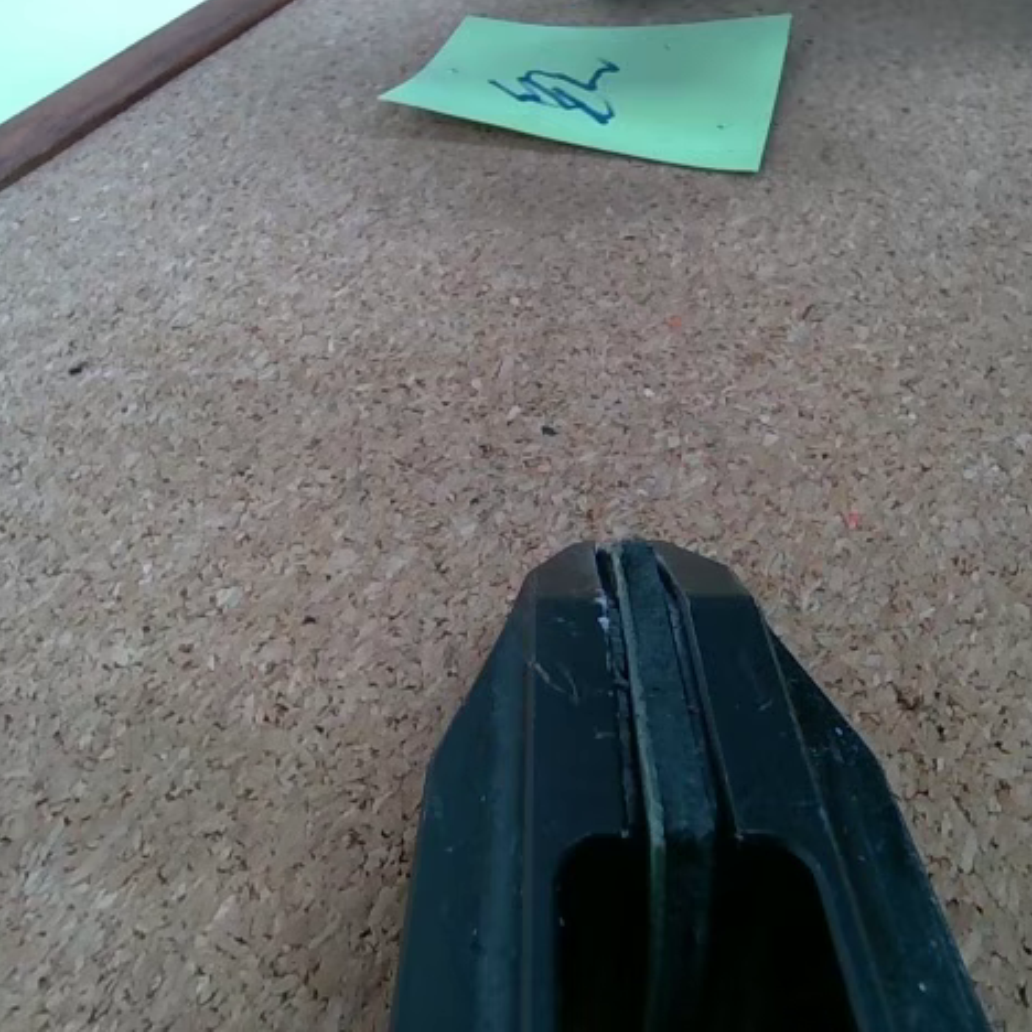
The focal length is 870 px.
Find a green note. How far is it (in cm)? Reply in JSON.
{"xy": [660, 93], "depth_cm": 18.0}
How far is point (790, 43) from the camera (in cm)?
19.2
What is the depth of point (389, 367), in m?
0.14
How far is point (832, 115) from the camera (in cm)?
17.2
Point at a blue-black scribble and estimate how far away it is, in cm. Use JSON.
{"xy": [543, 89], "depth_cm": 18.3}
